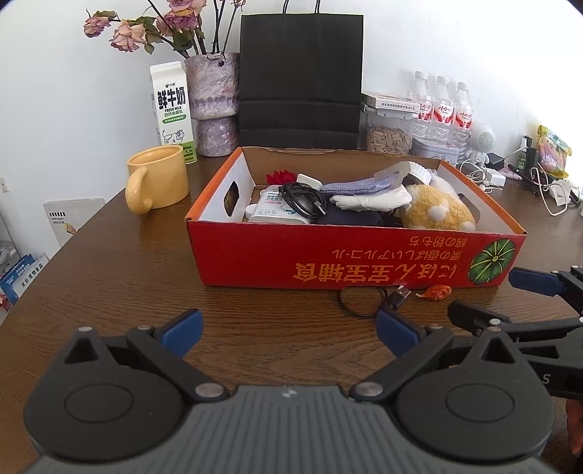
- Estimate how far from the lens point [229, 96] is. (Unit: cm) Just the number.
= 51
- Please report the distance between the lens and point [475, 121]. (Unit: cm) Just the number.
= 56
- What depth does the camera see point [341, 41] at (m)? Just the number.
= 0.42
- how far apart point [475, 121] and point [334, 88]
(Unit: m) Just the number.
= 0.42
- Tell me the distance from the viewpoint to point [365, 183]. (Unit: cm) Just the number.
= 27
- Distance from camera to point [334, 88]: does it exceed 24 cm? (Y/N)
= Y
